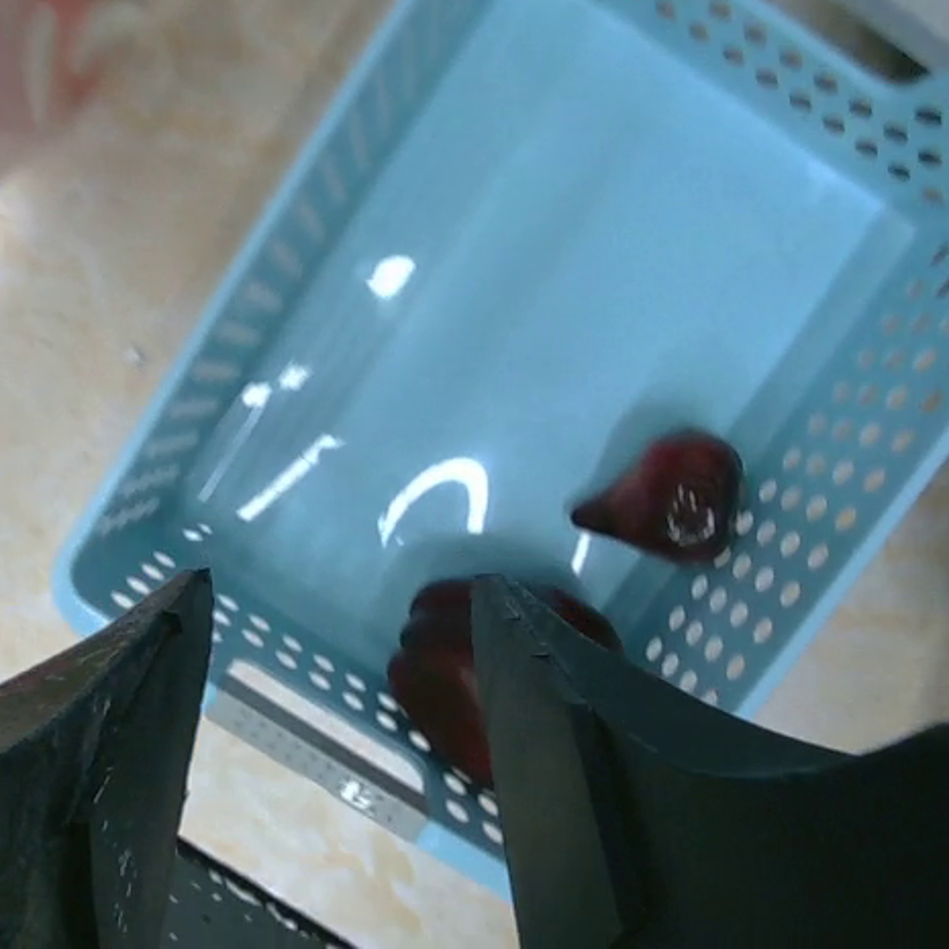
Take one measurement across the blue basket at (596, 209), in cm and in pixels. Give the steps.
True size ≈ 21.0 cm
Edge pixels: (291, 169), (881, 543)
Size in the image = sqrt((881 - 291)^2 + (543 - 169)^2) = 699 px
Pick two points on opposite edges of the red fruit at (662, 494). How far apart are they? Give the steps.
True size ≈ 4.6 cm
Edge pixels: (643, 550), (685, 431)
Size in the image = sqrt((685 - 643)^2 + (550 - 431)^2) = 126 px
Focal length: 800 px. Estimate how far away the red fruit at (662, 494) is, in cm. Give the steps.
Distance = focal length * true size / size in the image = 800 * 4.6 / 126 = 29.2 cm
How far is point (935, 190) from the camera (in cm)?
28.2
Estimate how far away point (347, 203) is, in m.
0.30
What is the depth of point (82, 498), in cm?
32.9
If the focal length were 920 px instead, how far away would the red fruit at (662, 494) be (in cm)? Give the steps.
Distance = focal length * true size / size in the image = 920 * 4.6 / 126 = 33.6 cm
